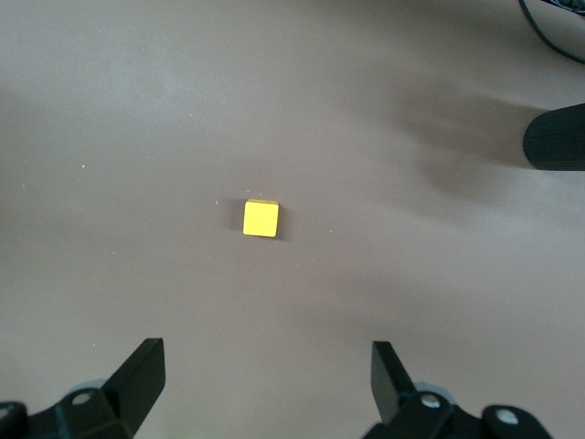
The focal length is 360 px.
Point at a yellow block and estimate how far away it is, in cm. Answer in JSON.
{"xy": [260, 212], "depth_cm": 53.8}
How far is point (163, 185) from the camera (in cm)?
57.1
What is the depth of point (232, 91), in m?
0.550
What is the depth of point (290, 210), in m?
0.583
